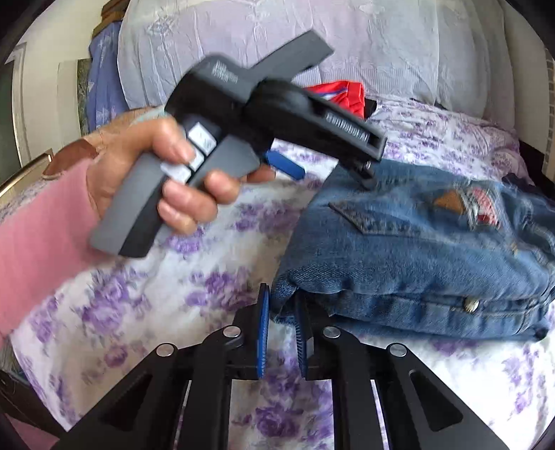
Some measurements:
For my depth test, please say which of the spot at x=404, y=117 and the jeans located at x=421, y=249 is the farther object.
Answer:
the spot at x=404, y=117
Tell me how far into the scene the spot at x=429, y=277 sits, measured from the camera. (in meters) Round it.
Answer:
0.10 m
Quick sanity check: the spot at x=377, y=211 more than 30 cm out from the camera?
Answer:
no
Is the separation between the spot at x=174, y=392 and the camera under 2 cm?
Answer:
no
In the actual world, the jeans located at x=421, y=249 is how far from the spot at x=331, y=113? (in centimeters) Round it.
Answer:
9 cm
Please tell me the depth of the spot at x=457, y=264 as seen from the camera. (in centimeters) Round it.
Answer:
9 cm
